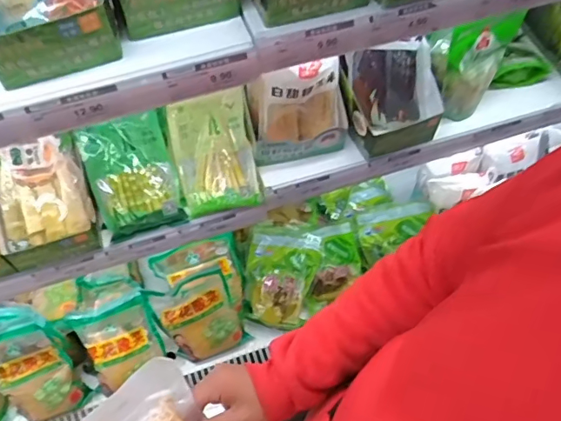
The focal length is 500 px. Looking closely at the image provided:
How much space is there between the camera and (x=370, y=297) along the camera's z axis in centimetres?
51.2

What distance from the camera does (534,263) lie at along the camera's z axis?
11.53 inches

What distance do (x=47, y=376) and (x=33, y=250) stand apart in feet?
1.042

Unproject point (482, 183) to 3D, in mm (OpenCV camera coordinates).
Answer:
(404, -55, 1026)

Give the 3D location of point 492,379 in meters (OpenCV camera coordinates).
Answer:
(0.118, 0.094, 0.286)

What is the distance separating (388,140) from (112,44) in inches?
18.20

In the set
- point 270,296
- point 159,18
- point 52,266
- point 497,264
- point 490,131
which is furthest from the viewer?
point 270,296

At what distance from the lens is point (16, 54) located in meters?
0.513

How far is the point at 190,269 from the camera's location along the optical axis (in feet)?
3.385

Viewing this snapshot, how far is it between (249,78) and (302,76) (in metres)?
0.141

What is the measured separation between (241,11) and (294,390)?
0.436 meters

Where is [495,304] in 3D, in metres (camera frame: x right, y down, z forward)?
(0.128, 0.056, 0.306)

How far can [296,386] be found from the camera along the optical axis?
1.686 ft

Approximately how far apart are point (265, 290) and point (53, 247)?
1.478 feet

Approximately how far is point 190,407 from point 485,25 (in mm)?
677

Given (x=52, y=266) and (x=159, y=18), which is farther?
(x=52, y=266)

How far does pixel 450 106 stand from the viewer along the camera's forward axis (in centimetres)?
88.1

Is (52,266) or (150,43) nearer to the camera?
(150,43)

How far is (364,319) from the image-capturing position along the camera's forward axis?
1.680 ft

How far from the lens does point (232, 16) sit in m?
0.611

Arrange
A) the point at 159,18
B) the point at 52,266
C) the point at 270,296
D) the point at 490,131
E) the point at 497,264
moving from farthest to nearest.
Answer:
1. the point at 270,296
2. the point at 490,131
3. the point at 52,266
4. the point at 159,18
5. the point at 497,264

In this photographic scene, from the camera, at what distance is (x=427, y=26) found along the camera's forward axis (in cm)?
63.5
